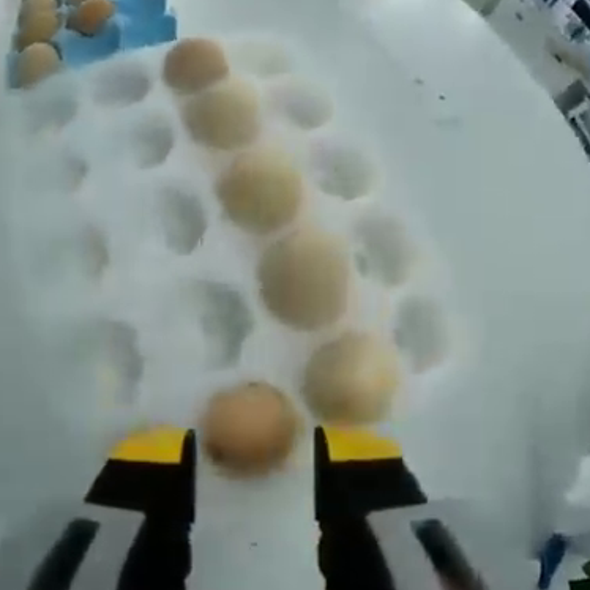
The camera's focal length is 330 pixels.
Q: If the tan egg at pixel (305,267) stays put, which way does the blue egg tray at pixel (144,22) go to reach it, right or left?
A: Right
Q: The blue egg tray at pixel (144,22) is the goal: which vertical direction on screen gets the tan egg at pixel (305,267) there?
A: Up
Q: Is the tan egg at pixel (305,267) more than 0.7 inches wide? Return a boolean.
A: True
